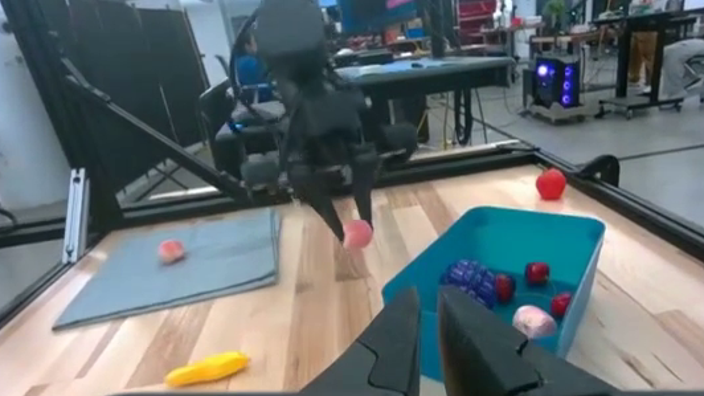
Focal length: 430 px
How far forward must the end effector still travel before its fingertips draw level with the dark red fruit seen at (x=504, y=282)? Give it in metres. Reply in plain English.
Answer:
0.249 m forward.
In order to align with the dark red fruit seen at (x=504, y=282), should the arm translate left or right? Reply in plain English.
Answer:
The answer is right.
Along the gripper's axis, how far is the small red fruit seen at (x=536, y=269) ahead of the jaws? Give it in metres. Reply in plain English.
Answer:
Around 0.269 m forward.
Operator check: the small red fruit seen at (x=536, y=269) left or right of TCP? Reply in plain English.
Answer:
Right, no doubt.
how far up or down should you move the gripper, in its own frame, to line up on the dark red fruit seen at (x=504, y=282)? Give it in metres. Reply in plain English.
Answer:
Move 0.127 m down.
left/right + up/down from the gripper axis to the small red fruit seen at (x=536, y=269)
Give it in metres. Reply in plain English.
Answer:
It's 0.131 m right and 0.124 m down.
